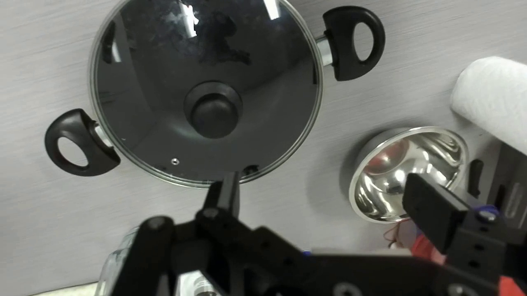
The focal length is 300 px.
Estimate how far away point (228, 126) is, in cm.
32.2
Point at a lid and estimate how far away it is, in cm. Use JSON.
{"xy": [267, 123], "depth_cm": 36.7}
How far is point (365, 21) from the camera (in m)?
0.31
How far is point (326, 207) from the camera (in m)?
0.61
